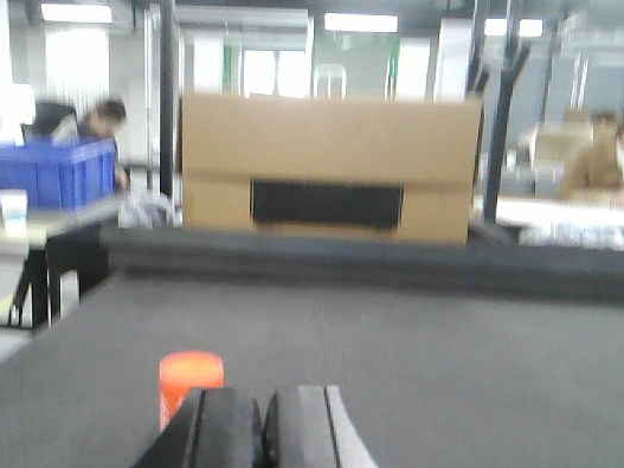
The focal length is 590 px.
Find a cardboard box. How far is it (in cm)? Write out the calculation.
Location: (401, 154)
Endpoints: (328, 234), (332, 101)
Span in the image = sqrt((332 - 328)**2 + (234 - 101)**2) = 133 px
Actual span ~ 20.9 cm
Depth = focal length * actual span / span in the image = 590 * 20.9 / 133 = 92.7 cm
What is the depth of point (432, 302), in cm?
87.4
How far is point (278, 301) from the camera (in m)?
0.85
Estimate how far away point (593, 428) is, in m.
0.52
